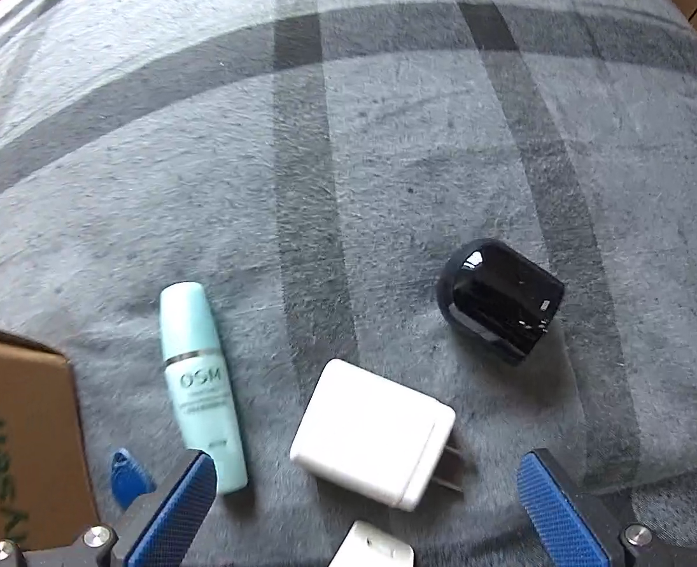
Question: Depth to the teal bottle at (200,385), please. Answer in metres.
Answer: 0.139 metres from the camera.

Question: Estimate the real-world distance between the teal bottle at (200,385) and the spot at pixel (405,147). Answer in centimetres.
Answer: It comes to 13.6 centimetres.

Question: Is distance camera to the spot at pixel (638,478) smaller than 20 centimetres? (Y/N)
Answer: Y.

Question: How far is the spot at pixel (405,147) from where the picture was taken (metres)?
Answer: 0.174 metres, roughly.

